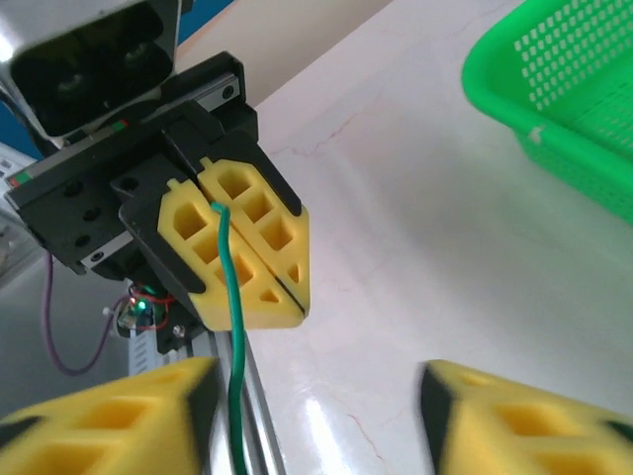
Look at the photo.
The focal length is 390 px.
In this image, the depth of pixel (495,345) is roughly 26.9 cm.
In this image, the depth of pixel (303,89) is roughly 59.8 cm.
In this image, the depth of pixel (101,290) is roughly 56.8 cm.
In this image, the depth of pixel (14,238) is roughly 84.8 cm.
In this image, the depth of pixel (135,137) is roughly 13.4 cm.
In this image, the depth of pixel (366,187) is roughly 41.5 cm.
